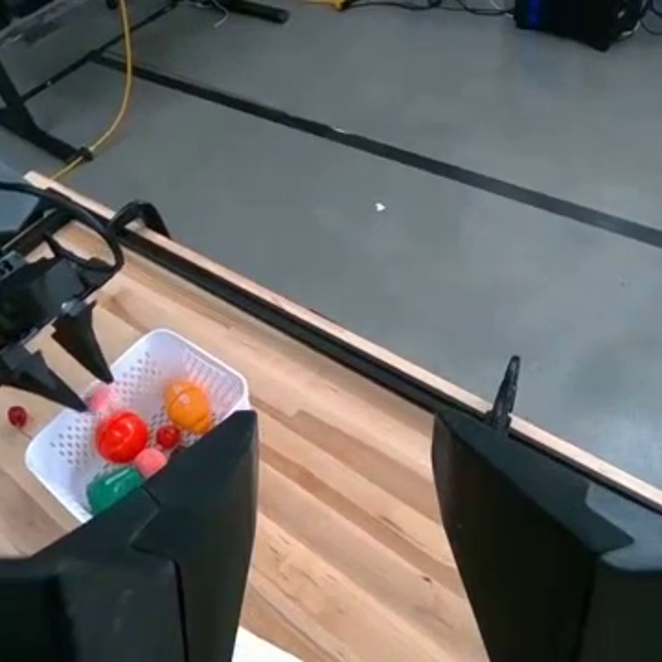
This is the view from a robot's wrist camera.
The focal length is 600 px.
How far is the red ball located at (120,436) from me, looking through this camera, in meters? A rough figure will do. 0.61 m
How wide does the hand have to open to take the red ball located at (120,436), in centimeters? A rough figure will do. 6 cm
